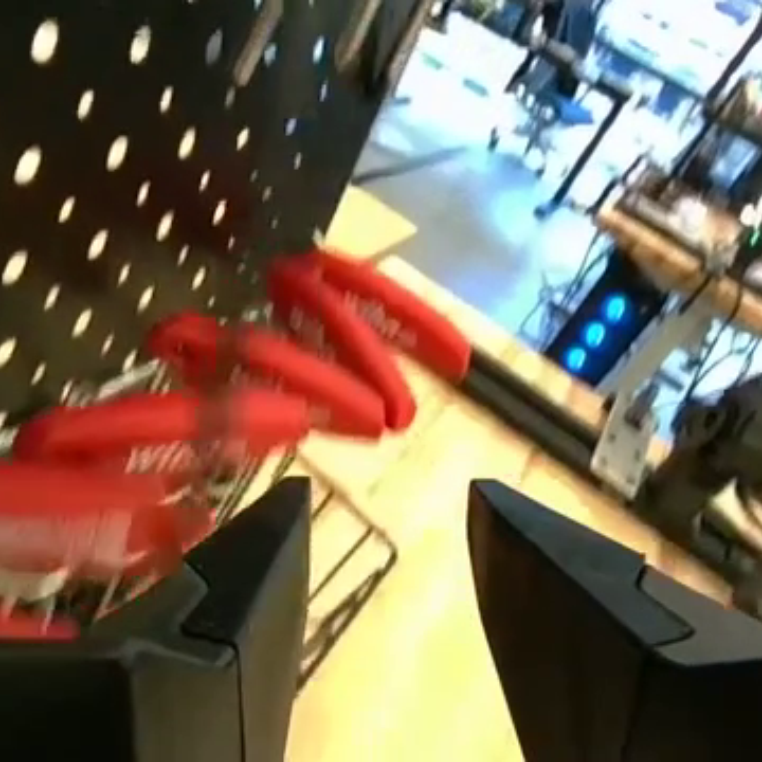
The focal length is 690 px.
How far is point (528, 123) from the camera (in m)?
3.866
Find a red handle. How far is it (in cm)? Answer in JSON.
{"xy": [314, 314], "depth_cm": 23.4}
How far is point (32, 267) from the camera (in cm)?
16.1
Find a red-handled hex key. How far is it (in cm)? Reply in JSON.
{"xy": [24, 517], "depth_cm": 12.9}
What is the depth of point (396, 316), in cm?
26.1
